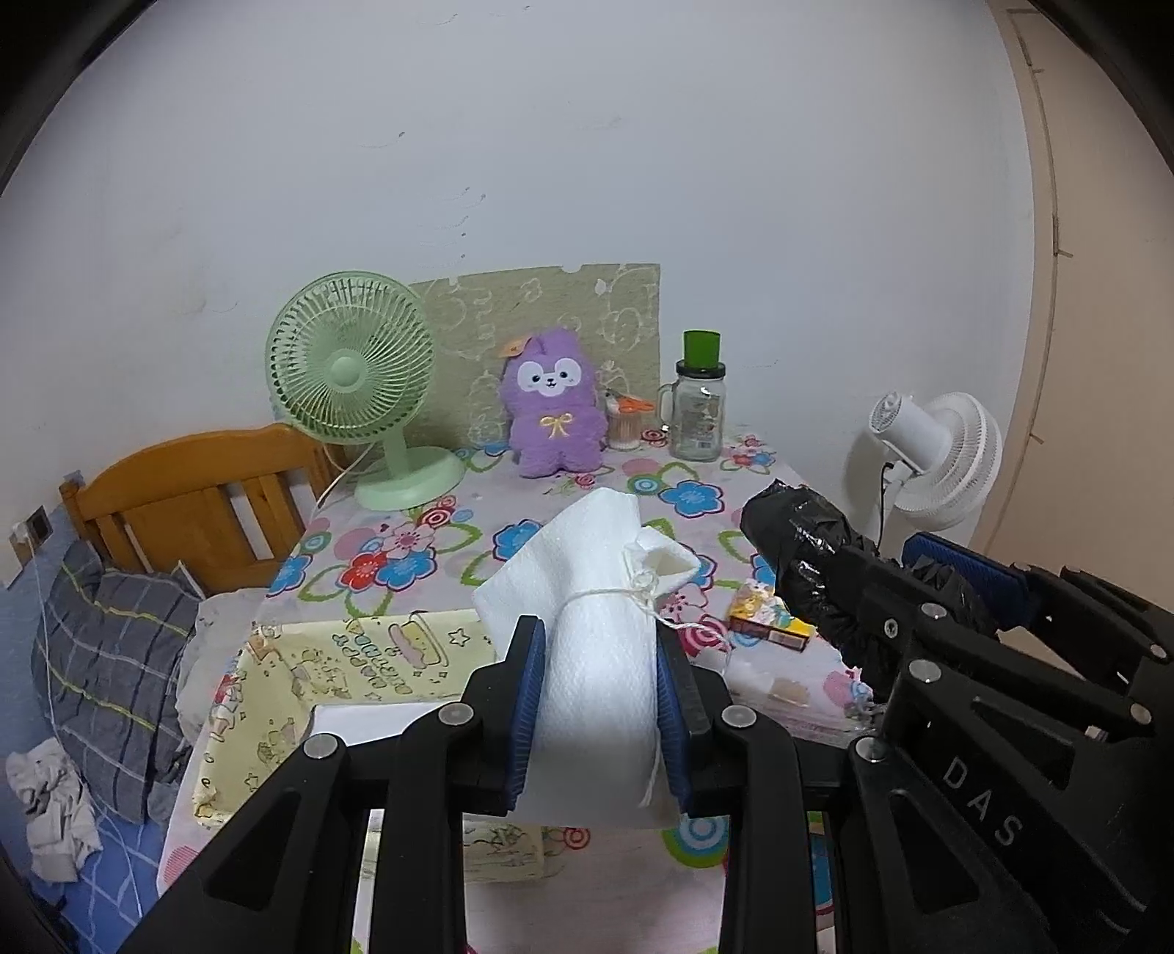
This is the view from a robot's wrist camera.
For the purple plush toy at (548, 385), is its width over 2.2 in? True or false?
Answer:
True.
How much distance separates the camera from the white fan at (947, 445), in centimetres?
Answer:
That's 64.7 cm.
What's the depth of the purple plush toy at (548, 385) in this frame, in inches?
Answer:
Estimated at 24.4 in.
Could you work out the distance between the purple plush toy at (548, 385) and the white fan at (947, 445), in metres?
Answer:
Around 0.731 m.
